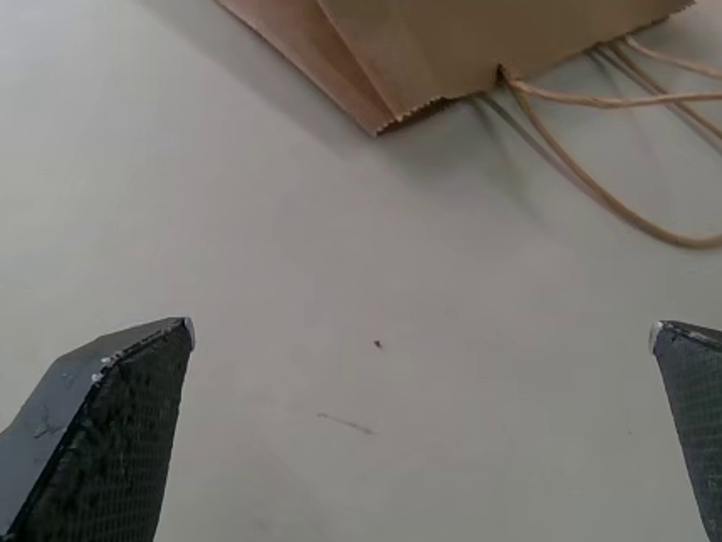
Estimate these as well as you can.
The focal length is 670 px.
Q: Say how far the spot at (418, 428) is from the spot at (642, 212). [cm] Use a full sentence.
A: The actual distance between the spot at (418, 428) and the spot at (642, 212) is close to 12.4 cm.
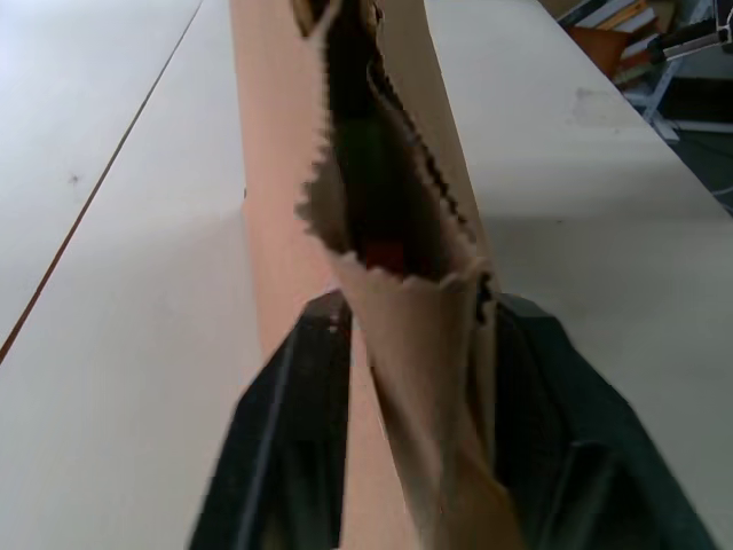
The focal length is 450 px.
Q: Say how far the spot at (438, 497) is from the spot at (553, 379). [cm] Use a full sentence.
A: The actual distance between the spot at (438, 497) and the spot at (553, 379) is close to 2.9 cm.
